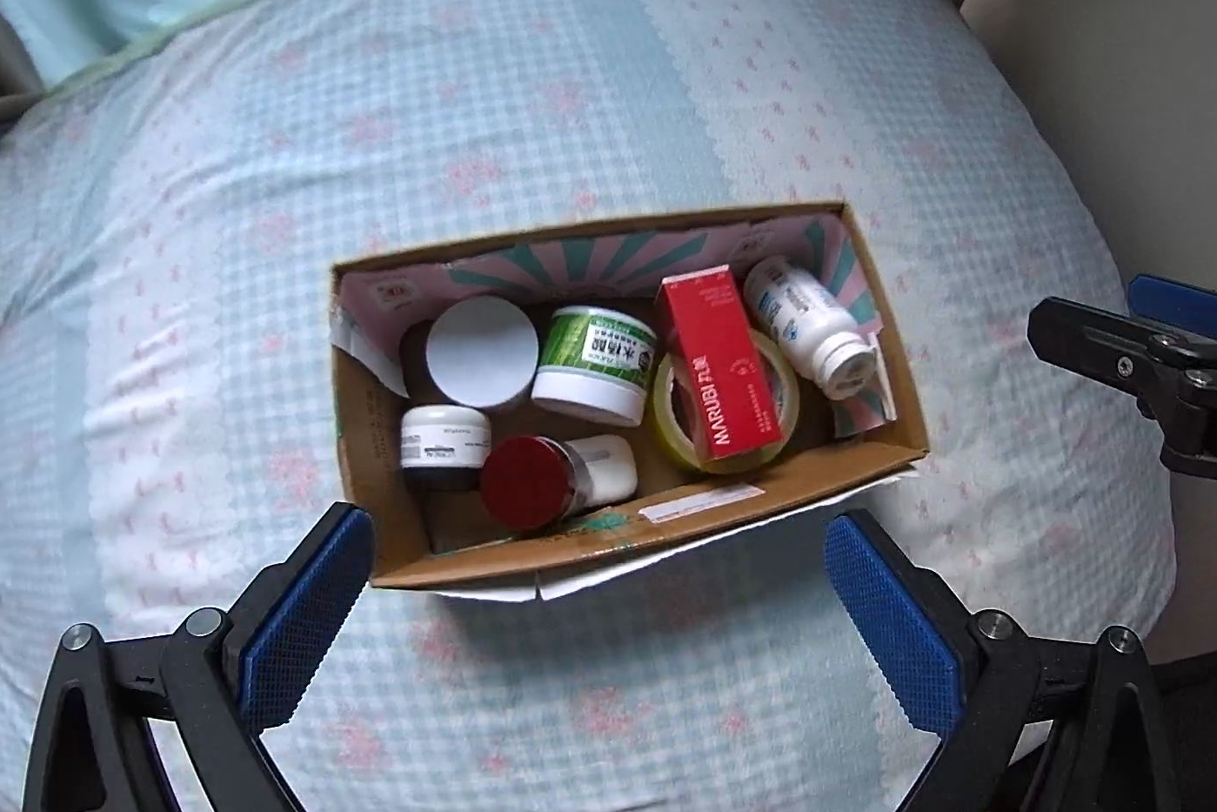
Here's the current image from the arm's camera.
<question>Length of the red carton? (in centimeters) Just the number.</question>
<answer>10.5</answer>
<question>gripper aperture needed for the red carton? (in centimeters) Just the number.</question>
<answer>4.4</answer>
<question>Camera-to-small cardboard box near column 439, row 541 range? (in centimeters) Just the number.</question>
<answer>32.1</answer>
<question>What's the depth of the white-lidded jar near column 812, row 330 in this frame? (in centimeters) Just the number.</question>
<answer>30.4</answer>
